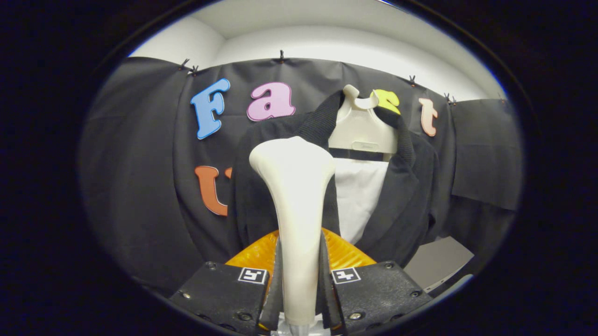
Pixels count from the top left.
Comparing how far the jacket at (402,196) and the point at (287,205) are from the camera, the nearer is the point at (287,205).
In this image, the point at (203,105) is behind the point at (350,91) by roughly 368 millimetres.
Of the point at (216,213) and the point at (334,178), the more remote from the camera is the point at (216,213).
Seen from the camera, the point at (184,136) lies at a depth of 583 millimetres.
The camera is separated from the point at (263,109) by 614 millimetres.
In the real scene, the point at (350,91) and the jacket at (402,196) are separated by 210 millimetres, point to point.
